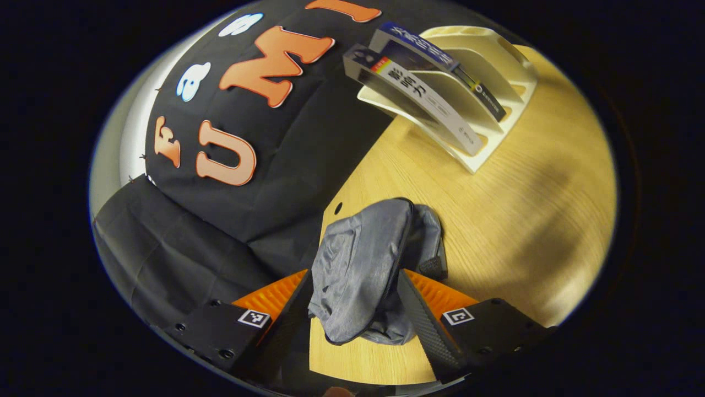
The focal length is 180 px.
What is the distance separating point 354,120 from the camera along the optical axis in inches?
23.77

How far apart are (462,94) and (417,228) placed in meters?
0.232

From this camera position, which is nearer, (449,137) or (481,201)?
(481,201)

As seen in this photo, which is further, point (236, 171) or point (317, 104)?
point (236, 171)

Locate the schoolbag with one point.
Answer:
(368,264)

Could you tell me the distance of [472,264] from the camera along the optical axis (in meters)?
0.161

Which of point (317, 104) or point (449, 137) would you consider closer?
point (449, 137)

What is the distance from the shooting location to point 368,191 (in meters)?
0.514

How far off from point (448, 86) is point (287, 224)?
92.6 cm

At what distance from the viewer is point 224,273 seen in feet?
2.306

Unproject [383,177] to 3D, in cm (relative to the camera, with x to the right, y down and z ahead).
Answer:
(8.7, -7.5, 47.3)

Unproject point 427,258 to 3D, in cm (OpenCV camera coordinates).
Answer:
(9.6, 8.1, 19.7)

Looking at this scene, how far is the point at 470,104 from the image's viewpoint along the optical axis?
0.571 ft

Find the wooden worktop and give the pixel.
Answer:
[529, 182]

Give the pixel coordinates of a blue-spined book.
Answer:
(435, 55)

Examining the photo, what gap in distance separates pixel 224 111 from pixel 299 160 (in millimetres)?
415

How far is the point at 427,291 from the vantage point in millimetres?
100

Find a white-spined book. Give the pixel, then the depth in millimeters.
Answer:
[435, 102], 182 millimeters

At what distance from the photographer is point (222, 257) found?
764mm

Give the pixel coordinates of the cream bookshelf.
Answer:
(484, 71)

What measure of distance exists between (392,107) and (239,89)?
564 millimetres

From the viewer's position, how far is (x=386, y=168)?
482 mm
